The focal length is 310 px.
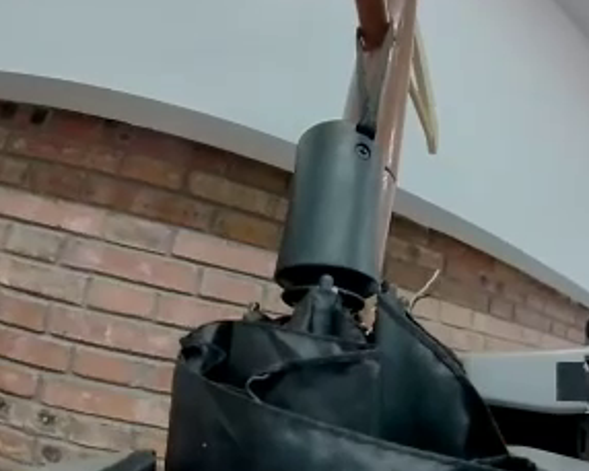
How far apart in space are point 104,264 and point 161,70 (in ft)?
1.060

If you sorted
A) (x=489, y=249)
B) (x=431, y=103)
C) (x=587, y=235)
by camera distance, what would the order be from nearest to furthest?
(x=431, y=103)
(x=489, y=249)
(x=587, y=235)

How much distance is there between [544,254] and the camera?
0.668m

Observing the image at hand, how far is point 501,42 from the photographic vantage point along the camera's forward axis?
0.843 meters

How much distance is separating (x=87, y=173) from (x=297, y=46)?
0.434 m

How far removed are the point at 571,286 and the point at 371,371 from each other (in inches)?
41.48

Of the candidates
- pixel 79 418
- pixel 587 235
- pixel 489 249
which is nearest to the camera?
pixel 79 418

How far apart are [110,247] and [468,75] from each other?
89.5 centimetres

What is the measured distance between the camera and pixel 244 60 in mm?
508

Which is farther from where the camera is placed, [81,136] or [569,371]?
[81,136]

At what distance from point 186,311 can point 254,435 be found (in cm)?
49.2

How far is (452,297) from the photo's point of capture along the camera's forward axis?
0.699 metres

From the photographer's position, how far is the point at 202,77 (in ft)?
1.569

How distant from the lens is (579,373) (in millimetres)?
102

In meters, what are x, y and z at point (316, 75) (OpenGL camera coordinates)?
(0.034, 0.289, -0.546)

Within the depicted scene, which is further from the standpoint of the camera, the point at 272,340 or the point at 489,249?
the point at 489,249

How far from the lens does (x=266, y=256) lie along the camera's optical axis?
22.92 inches

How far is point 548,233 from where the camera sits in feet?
2.278

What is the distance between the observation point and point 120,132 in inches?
21.83

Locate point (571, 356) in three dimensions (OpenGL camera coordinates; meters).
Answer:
(0.133, -0.053, -0.108)

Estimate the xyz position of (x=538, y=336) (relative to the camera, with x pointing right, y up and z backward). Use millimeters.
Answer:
(784, -294, -784)

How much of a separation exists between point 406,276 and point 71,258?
2.184ft
